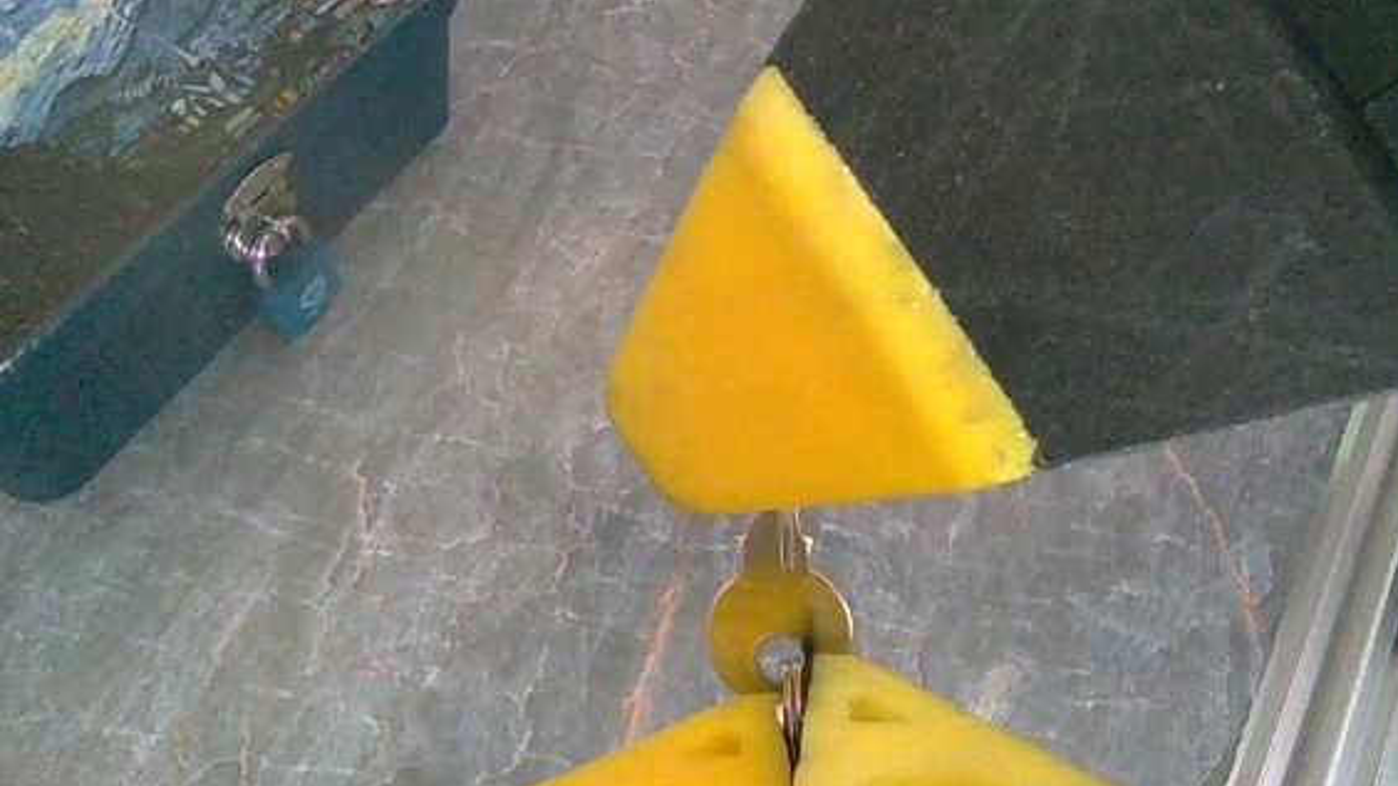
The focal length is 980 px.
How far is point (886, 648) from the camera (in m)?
0.307
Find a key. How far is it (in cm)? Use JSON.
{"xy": [782, 616], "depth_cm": 9.9}
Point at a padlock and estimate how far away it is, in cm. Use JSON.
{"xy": [286, 276], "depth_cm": 26.4}
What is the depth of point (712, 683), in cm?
28.6
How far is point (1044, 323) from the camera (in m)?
0.065
